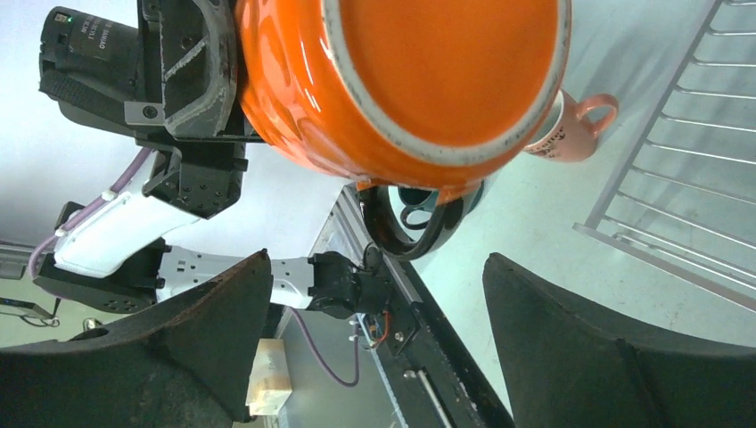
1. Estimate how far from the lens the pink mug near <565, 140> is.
roughly 37 centimetres
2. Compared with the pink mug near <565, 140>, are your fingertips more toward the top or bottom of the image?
bottom
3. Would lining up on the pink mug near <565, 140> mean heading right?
yes
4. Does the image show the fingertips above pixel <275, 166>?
no
